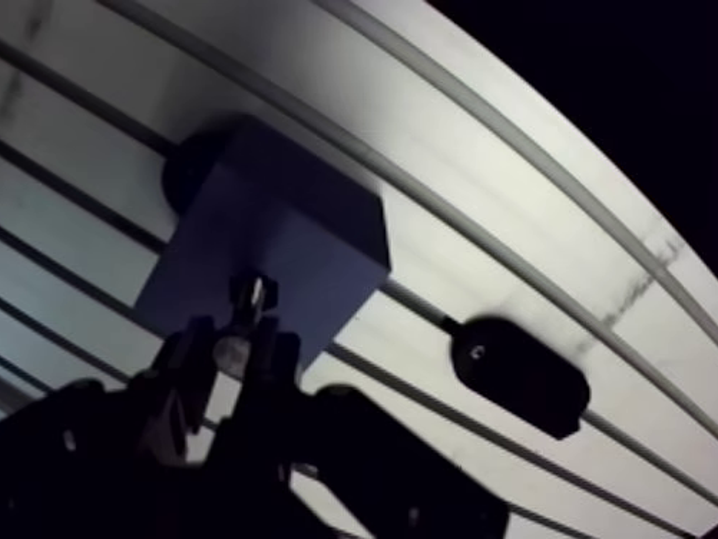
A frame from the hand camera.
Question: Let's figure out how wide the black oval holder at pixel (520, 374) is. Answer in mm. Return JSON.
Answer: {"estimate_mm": 44}

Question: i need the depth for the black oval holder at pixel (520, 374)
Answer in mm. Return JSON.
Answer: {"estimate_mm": 293}

